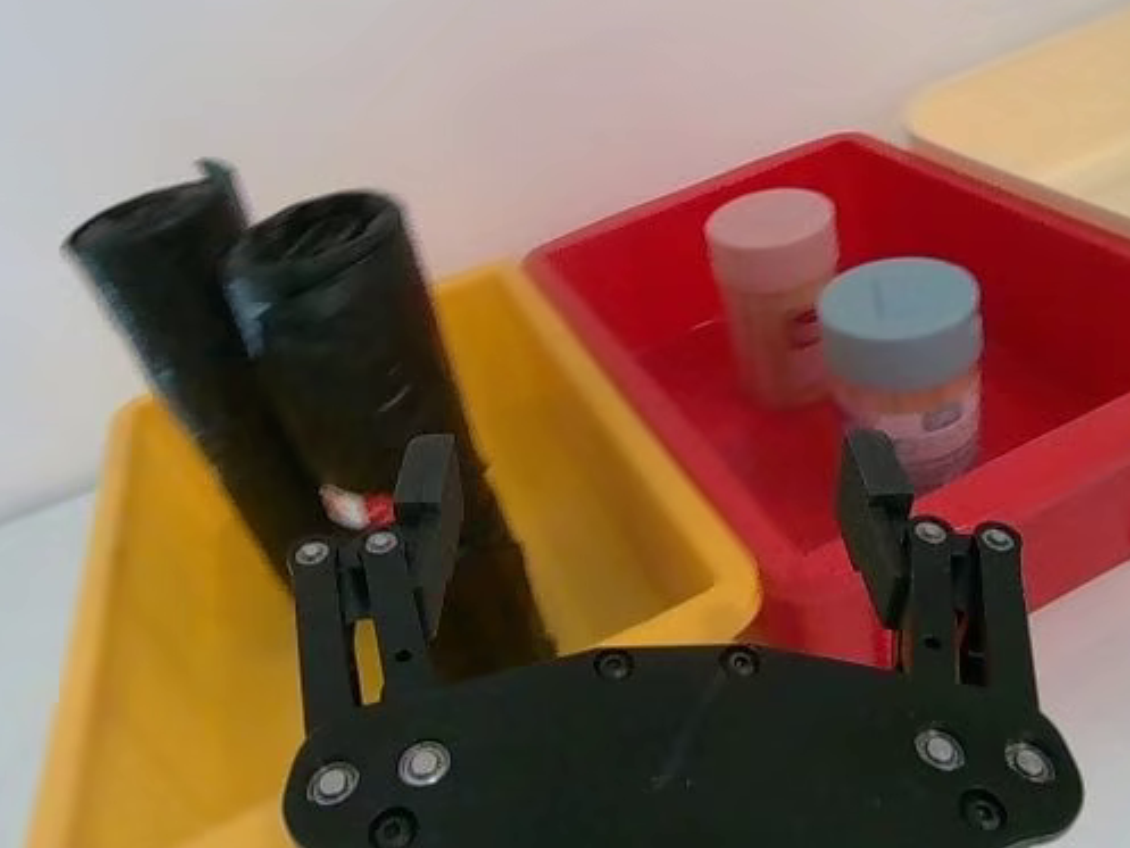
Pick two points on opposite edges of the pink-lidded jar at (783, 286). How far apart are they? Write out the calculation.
True size ~ 9.7 cm
Edge pixels: (763, 193), (809, 401)
Apparent size = sqrt((809 - 763)**2 + (401 - 193)**2) = 213 px
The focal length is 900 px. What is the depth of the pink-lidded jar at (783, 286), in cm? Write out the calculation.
Depth = focal length * true size / apparent size = 900 * 9.7 / 213 = 41.0 cm
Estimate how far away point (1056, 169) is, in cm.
53.8
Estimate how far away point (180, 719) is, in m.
0.29
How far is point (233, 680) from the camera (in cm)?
33.3
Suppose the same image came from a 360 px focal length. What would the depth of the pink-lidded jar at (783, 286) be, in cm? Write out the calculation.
Depth = focal length * true size / apparent size = 360 * 9.7 / 213 = 16.4 cm
